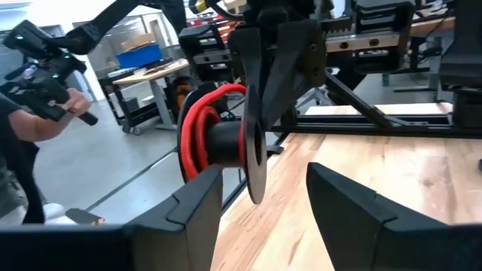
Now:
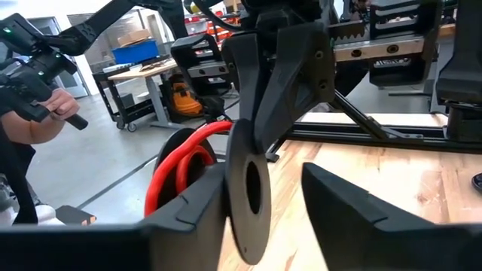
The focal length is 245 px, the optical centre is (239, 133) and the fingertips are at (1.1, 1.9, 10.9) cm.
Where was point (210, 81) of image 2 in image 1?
[213, 67]
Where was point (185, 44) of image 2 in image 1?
[191, 34]
